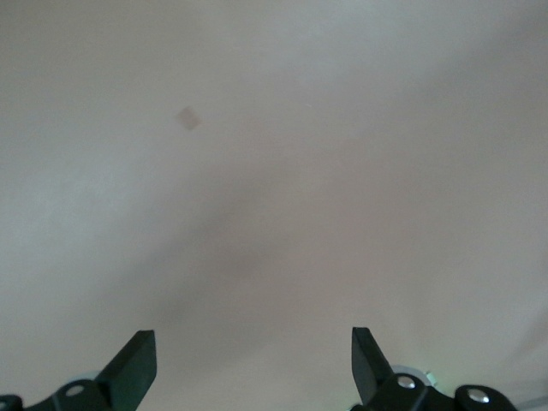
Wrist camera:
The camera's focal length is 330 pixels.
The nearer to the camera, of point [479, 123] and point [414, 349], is point [479, 123].
